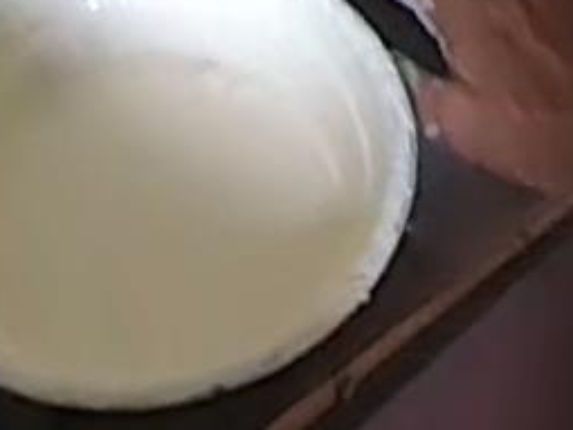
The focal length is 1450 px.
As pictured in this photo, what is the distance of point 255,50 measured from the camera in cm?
58.8

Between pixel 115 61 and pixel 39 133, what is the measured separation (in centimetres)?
4.8

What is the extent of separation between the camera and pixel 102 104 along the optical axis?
1.908 feet

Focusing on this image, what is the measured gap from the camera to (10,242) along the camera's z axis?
1.782 feet

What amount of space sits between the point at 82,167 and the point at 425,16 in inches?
5.90

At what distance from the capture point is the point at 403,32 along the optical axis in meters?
0.60

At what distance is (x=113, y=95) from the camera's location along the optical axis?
585 mm

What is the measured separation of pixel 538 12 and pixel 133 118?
0.17m

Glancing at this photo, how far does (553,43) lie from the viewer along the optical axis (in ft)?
1.84

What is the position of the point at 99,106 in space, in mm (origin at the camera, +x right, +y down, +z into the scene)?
(-75, -43, 581)

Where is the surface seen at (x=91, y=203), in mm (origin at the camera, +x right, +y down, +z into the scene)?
(-76, -4, 563)

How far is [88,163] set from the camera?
57.0cm

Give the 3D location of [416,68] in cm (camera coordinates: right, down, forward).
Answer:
(5.1, -5.7, 56.7)

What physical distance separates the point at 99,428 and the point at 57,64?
147 millimetres

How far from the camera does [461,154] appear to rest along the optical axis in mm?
562

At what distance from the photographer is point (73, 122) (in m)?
0.57
